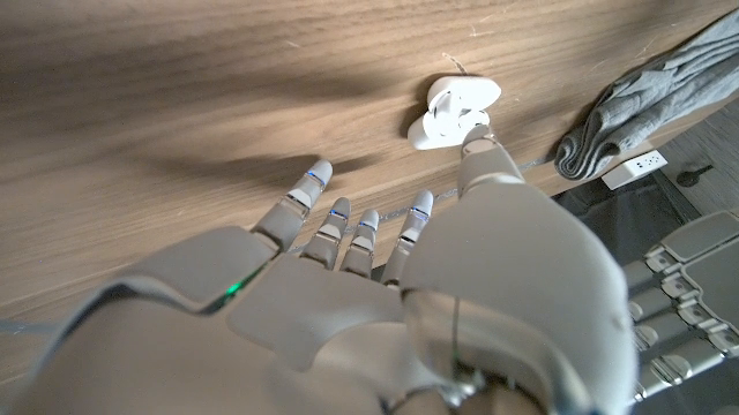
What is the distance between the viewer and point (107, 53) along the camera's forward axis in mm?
96

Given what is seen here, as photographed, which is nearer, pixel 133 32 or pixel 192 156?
pixel 133 32

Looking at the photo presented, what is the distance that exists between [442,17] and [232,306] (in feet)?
0.516

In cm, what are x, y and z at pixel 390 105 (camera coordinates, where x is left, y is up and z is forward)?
(-1.2, 7.0, 17.6)

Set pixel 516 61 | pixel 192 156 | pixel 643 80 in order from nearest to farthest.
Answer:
pixel 192 156
pixel 516 61
pixel 643 80

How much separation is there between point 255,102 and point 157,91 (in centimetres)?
4.0

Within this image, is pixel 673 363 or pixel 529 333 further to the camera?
pixel 673 363

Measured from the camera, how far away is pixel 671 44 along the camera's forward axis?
0.261m

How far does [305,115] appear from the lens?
15.5 centimetres

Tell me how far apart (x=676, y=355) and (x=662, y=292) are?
46mm

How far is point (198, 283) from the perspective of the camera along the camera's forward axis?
0.064 m

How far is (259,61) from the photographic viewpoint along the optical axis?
0.392 ft

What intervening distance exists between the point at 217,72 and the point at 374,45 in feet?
0.254

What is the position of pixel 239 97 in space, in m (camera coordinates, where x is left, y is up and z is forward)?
(0.068, 0.056, 0.130)

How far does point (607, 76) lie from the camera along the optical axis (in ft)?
0.867

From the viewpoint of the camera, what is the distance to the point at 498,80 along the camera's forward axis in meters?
0.199

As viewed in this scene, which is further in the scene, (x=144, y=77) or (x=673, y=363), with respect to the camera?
(x=673, y=363)

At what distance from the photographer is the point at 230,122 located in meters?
0.140

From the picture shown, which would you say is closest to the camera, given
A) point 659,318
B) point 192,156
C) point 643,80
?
point 192,156

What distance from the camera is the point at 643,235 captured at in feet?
2.288

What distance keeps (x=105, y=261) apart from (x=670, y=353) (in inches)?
17.73

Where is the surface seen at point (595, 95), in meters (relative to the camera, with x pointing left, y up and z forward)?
(-0.249, 0.127, 0.289)

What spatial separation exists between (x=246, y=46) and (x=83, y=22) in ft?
0.165
